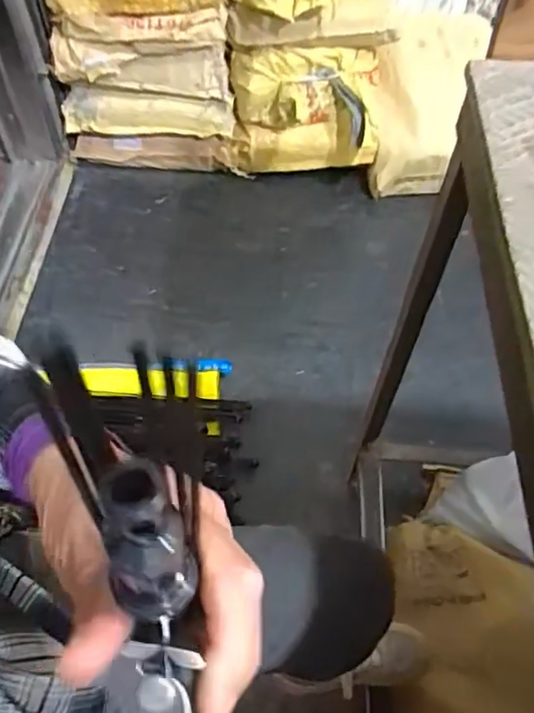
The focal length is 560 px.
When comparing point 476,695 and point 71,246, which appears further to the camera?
point 71,246

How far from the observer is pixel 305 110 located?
160.2 centimetres

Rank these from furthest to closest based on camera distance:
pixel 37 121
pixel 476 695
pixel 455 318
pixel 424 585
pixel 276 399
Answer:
pixel 37 121 → pixel 455 318 → pixel 276 399 → pixel 424 585 → pixel 476 695

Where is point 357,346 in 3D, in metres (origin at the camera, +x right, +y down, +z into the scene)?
(0.210, -0.011, 1.343)

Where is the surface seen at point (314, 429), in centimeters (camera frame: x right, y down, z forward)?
(10.1, 17.0, 121.6)

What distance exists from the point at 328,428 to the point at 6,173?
1.386 m

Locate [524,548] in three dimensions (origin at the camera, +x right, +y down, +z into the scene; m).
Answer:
(0.416, 0.319, 0.893)

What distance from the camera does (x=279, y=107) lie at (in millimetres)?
1528

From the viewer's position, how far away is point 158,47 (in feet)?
4.951

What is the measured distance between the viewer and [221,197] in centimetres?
174.5

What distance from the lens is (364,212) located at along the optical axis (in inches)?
67.41

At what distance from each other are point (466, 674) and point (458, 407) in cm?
57.0

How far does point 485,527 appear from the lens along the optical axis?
958 millimetres

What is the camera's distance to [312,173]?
70.49 inches

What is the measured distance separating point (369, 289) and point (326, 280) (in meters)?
0.120

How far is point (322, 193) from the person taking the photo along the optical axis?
69.50 inches

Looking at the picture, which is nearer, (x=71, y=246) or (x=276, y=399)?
(x=276, y=399)

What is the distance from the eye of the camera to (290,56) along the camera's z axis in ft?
5.135

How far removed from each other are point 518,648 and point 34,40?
1.746 meters

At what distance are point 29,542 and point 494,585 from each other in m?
0.746

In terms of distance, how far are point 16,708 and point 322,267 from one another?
1.395 metres

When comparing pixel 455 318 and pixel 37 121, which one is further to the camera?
pixel 37 121

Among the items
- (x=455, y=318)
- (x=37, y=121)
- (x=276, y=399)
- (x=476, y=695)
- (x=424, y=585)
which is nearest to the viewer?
(x=476, y=695)
